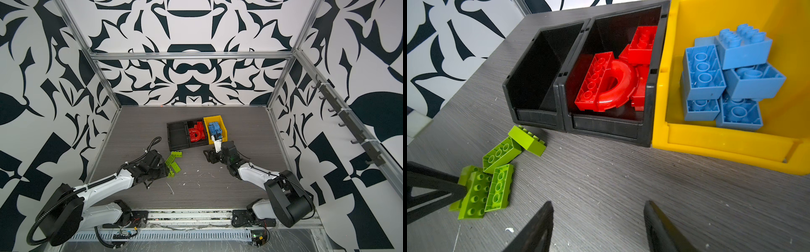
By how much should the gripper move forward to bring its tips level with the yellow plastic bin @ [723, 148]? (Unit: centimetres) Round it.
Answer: 5 centimetres.
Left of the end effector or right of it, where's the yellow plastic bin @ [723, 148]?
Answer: Right.
